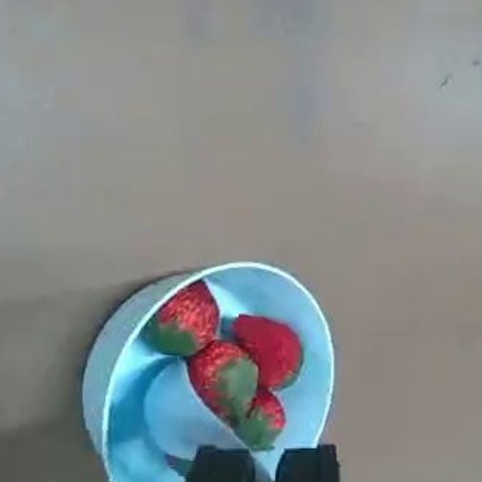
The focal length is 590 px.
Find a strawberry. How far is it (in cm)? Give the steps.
Location: (271, 343)
Opposite edges: (254, 317), (291, 383)
Size in the image = √((291 - 254)² + (383 - 317)²) = 76 px
Actual size ≈ 3.6 cm
Depth = focal length · actual size / size in the image = 590 · 3.6 / 76 = 27.9 cm
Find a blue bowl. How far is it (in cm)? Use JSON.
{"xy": [127, 424], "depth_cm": 26.0}
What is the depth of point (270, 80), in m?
0.297
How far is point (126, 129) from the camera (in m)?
0.254
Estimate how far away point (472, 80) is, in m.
0.398
